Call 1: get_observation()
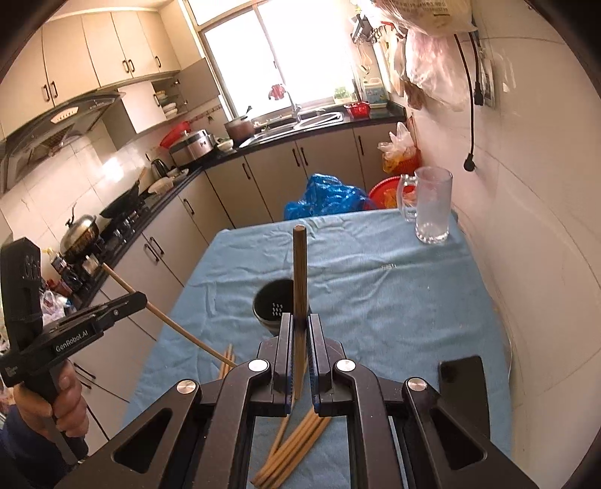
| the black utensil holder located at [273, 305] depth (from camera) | 35.5 centimeters |
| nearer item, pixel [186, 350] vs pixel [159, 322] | pixel [186, 350] |
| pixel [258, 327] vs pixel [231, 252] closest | pixel [258, 327] |
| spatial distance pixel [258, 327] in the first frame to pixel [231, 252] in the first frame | 28.0 centimeters |
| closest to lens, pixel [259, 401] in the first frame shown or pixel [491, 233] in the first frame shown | pixel [259, 401] in the first frame shown |
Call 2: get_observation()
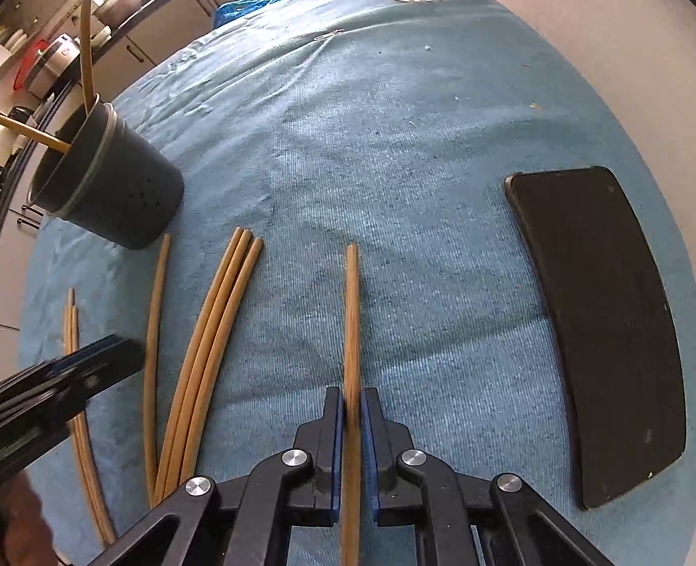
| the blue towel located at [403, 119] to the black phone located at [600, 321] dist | 15.1 centimeters |
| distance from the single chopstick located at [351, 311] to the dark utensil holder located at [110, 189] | 16.1 centimeters |
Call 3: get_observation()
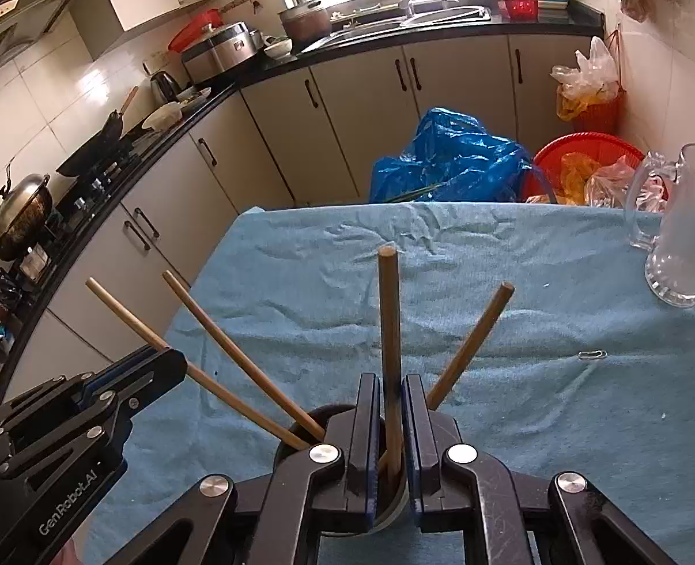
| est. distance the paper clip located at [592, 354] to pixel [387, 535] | 23.2 centimeters |
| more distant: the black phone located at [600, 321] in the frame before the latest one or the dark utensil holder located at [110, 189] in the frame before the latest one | the dark utensil holder |
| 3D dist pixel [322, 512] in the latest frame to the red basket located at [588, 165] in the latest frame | 81.9 centimeters |
